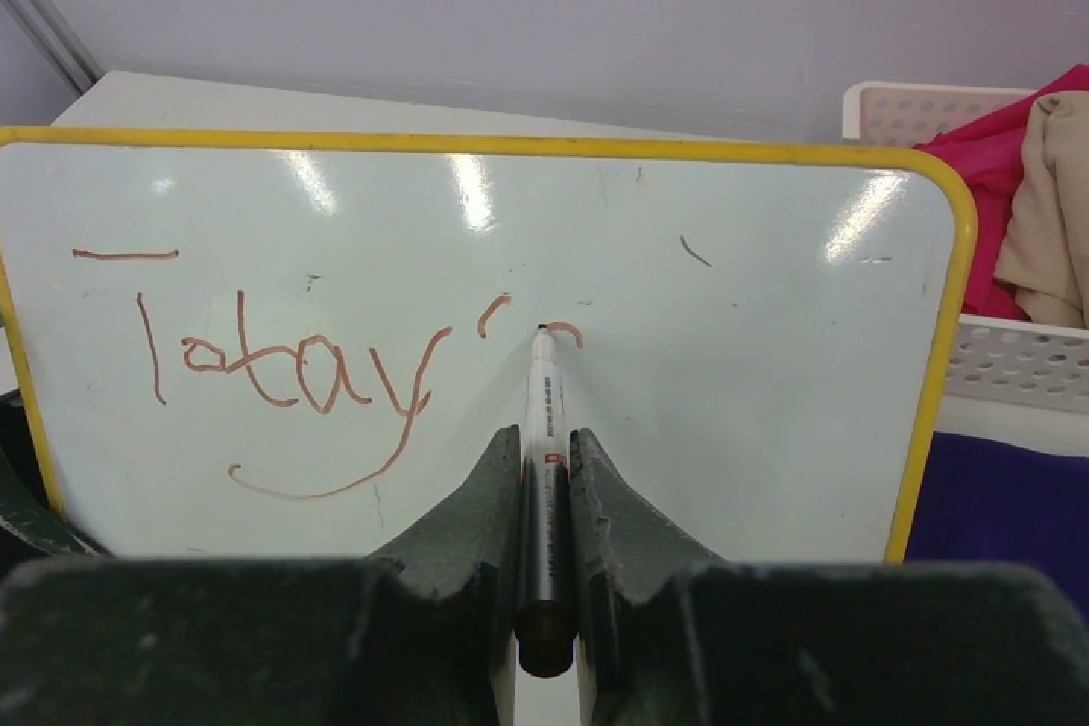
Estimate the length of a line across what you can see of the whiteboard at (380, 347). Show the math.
True span: about 35.0 cm
Opposite edges: (9, 340), (944, 360)
Span in pixels = sqrt((944 - 9)^2 + (360 - 340)^2) = 935 px
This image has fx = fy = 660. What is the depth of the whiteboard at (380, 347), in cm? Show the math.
Depth = focal length * true span / span in pixels = 660 * 35.0 / 935 = 24.7 cm
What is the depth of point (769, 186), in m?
0.198
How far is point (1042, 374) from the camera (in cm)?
36.9
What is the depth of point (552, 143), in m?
0.206
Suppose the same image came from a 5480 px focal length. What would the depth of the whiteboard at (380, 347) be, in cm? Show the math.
Depth = focal length * true span / span in pixels = 5480 * 35.0 / 935 = 205.1 cm
